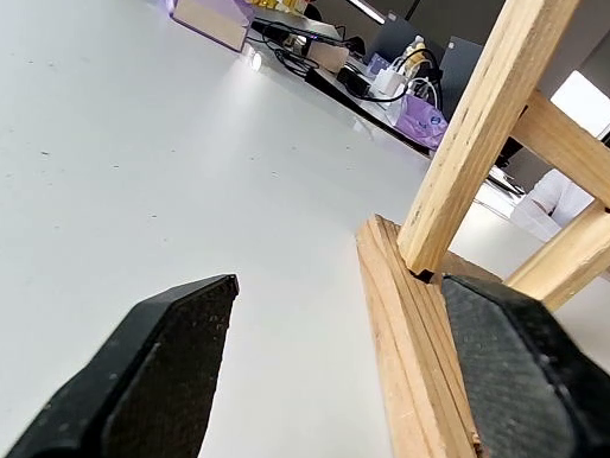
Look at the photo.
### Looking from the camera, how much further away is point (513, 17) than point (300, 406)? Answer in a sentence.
The distance from the camera to point (513, 17) minus the distance to point (300, 406) comes out to 0.044 m.

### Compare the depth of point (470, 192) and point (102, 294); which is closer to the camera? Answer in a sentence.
Comparing point (470, 192) with point (102, 294), the nearer to the camera is point (102, 294).

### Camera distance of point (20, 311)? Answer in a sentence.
The estimated depth of point (20, 311) from the camera is 0.117 m.

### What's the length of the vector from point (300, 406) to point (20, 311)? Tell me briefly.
distance from point (300, 406) to point (20, 311) is roughly 0.097 m

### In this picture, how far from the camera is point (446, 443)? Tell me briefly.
Point (446, 443) sits 0.124 m from the camera.

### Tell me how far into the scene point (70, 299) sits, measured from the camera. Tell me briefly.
Looking through the camera, point (70, 299) is about 0.128 m away.

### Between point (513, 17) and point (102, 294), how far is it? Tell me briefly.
From point (102, 294) to point (513, 17) it is 0.219 m.

